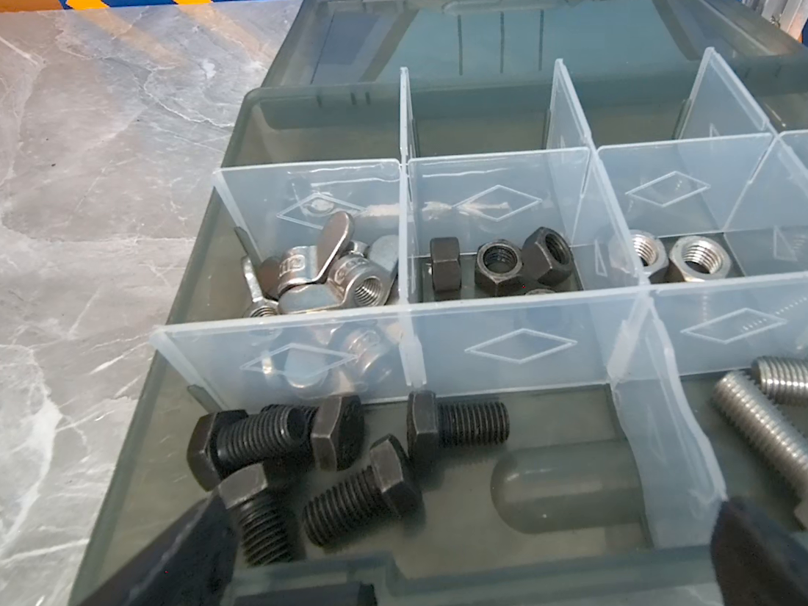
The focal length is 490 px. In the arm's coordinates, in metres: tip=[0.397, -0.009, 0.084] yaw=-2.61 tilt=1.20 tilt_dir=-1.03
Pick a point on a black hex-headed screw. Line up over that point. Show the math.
Black hex-headed screw: pixel (249, 494)
Where the gripper would land: (471, 595)
Offset right in the image ≈ -0.065 m
Offset up in the image ≈ 0.021 m
Image right, in the arm's axes = (cos(yaw), sin(yaw)) = (cos(-2.61), sin(-2.61)) = (-0.862, -0.507)
Image up, in the arm's axes = (-sin(yaw), cos(yaw)) = (0.507, -0.862)
Move = offset right × image right + offset up × image up = -0.065 × (-0.862, -0.507) + 0.021 × (0.507, -0.862) = (0.067, 0.015) m
New position = tip + move = (0.397, -0.009) + (0.067, 0.015) = (0.464, 0.006) m
Length of the move = √(0.067² + 0.015²) = 0.069 m
Already lined up (within 0.02 m)? 0.069 ≥ 0.02, so no
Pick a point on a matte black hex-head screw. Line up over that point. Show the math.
Matte black hex-head screw: pixel (469, 424)
Where the gripper would land: (471, 595)
Offset right in the image ≈ 0.000 m
Offset up in the image ≈ 0.043 m
Image right, in the arm's axes = (cos(yaw), sin(yaw)) = (cos(-2.61), sin(-2.61)) = (-0.862, -0.507)
Image up, in the arm's axes = (-sin(yaw), cos(yaw)) = (0.507, -0.862)
Move = offset right × image right + offset up × image up = 0.000 × (-0.862, -0.507) + 0.043 × (0.507, -0.862) = (0.022, -0.037) m
New position = tip + move = (0.397, -0.009) + (0.022, -0.037) = (0.419, -0.046) m
Length of the move = √(0.022² + (-0.037)²) = 0.043 m
Already lined up (within 0.02 m)? 0.043 ≥ 0.02, so no
